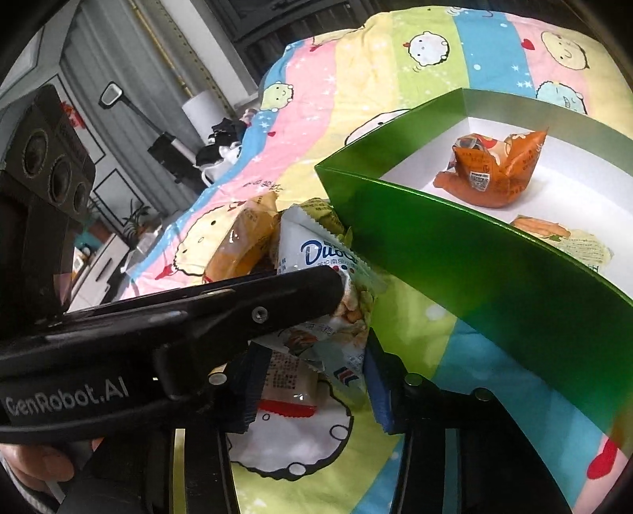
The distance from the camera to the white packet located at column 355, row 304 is 10.0cm.
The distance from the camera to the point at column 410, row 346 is 11.7cm.
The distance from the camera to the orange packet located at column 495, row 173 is 11.1cm.
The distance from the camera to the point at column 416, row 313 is 12.9cm.
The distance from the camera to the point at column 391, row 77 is 30.1cm.
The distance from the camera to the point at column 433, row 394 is 6.7cm.
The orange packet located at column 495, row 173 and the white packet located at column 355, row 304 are 12.0cm apart.
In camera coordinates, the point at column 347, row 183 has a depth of 11.3cm.
